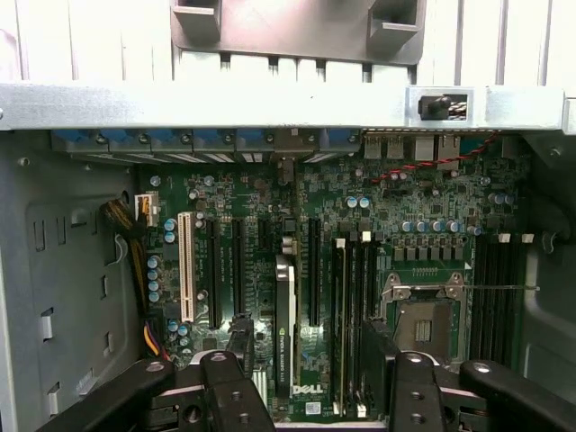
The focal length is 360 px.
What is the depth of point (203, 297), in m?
0.284
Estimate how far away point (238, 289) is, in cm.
29.0
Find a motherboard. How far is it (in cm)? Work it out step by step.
Location: (310, 247)
Edge pixels: (151, 307), (519, 255)
Size in the image = √((519 - 151)² + (307 - 255)²) = 372 px
Real size ≈ 31.3 cm
Depth = focal length · real size / size in the image = 360 · 31.3 / 372 = 30.3 cm
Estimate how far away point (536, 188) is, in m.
0.293
